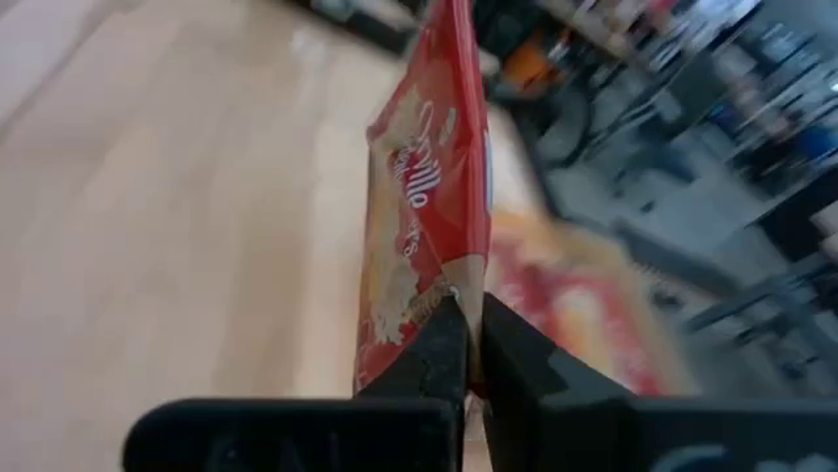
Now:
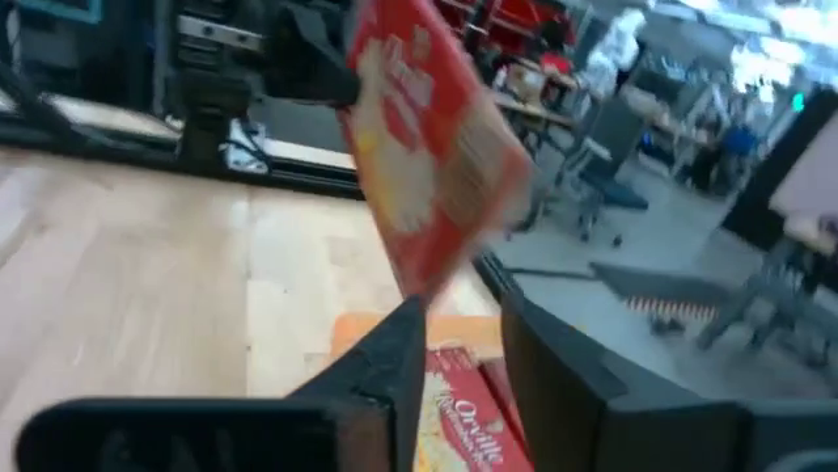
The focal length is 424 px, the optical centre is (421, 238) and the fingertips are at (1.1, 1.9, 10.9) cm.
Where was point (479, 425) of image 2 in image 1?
[525, 310]
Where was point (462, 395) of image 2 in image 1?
[515, 280]
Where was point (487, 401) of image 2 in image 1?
[532, 296]
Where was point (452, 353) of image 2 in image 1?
[508, 244]
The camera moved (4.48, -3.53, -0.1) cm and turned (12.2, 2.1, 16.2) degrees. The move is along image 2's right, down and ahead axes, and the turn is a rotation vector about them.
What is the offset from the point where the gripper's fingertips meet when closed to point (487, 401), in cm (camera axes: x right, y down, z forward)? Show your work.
In image 1: (532, 296)
Lens distortion: small
Without the rotation = (532, 296) rotated by (-12.2, -2.1, -16.2) degrees = (545, 357)
Parallax in x = 545 - 487 = 58 px
Pixels from centre = 545 - 421 = 124 px
Depth = (focal length * move right - pixels from centre * move ahead) / parallax = (424 * 4.48 - 124 * (-0.1)) / 58 = (1899.52 - (-12.4)) / 58 = 1911.92 / 58 = 33.0 cm
Right of the camera = (x - centre x) * depth / focal length = (487 - 421) * 33.0 / 424 = 5.1 cm
Down from the camera = (y - centre y) * depth / focal length = (401 - 238) * 33.0 / 424 = 12.7 cm
Offset = (right, down, depth) - fingertips = (5.1, 12.7, 33.0) - (1.1, 1.9, 10.9) = (4.0, 10.8, 22.1) cm
Between the fingers? no
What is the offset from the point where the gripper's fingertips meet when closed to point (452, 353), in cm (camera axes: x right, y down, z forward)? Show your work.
In image 1: (508, 244)
Lens distortion: small
Without the rotation = (508, 244) rotated by (-12.2, -2.1, -16.2) degrees = (505, 311)
Parallax in x = 505 - 452 = 53 px
Pixels from centre = 505 - 421 = 84 px
Depth = (focal length * move right - pixels from centre * move ahead) / parallax = (424 * 4.48 - 84 * (-0.1)) / 53 = (1899.52 - (-8.4)) / 53 = 1907.92 / 53 = 36.0 cm
Right of the camera = (x - centre x) * depth / focal length = (452 - 421) * 36.0 / 424 = 2.6 cm
Down from the camera = (y - centre y) * depth / focal length = (353 - 238) * 36.0 / 424 = 9.8 cm
Offset = (right, down, depth) - fingertips = (2.6, 9.8, 36.0) - (1.1, 1.9, 10.9) = (1.5, 7.9, 25.1) cm
Between the fingers? no
